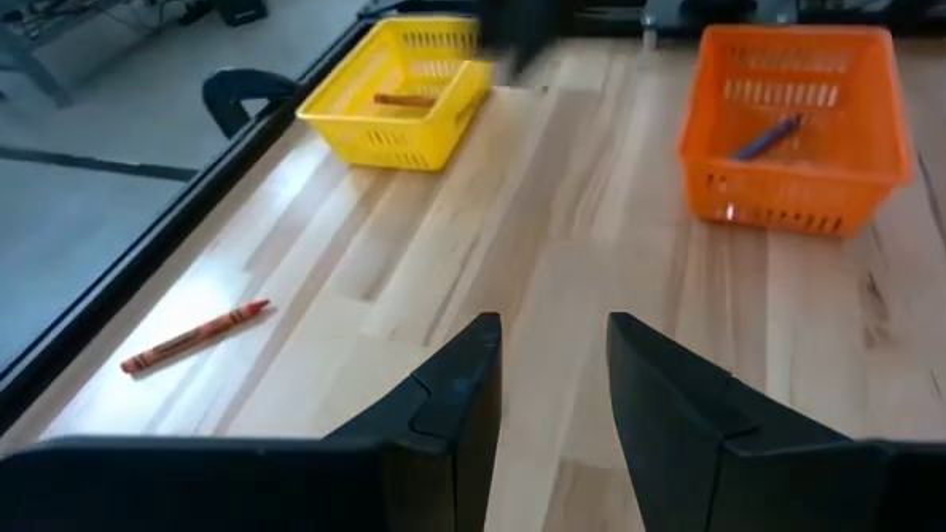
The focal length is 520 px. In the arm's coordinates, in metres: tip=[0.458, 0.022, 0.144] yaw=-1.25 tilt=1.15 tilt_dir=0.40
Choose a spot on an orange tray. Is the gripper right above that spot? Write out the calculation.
Orange tray: pixel (792, 126)
Spot straight below the gripper: below the image
Error right in the image ≈ 0.164 m
Error up in the image ≈ 0.253 m
Image right, in the arm's axes = (cos(yaw), sin(yaw)) = (cos(-1.25), sin(-1.25)) = (0.315, -0.949)
Image up, in the arm's axes = (-sin(yaw), cos(yaw)) = (0.949, 0.315)
Move = error right × image right + error up × image up = 0.164 × (0.315, -0.949) + 0.253 × (0.949, 0.315) = (0.292, -0.076) m
New position = tip + move = (0.458, 0.022) + (0.292, -0.076) = (0.750, -0.054) m
Distance to move = √(0.292² + (-0.076)²) = 0.302 m
Lined up (within 0.02 m)? 0.302 ≥ 0.02, so no
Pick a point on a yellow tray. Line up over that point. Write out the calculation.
Yellow tray: pixel (398, 89)
Spot straight below the gripper: below the image
Error right in the image ≈ -0.141 m
Error up in the image ≈ 0.381 m
Image right, in the arm's axes = (cos(yaw), sin(yaw)) = (cos(-1.25), sin(-1.25)) = (0.315, -0.949)
Image up, in the arm's axes = (-sin(yaw), cos(yaw)) = (0.949, 0.315)
Move = error right × image right + error up × image up = -0.141 × (0.315, -0.949) + 0.381 × (0.949, 0.315) = (0.317, 0.254) m
New position = tip + move = (0.458, 0.022) + (0.317, 0.254) = (0.775, 0.276) m
Distance to move = √(0.317² + 0.254²) = 0.406 m
Lined up before moving (within 0.02 m)? 0.406 ≥ 0.02, so no
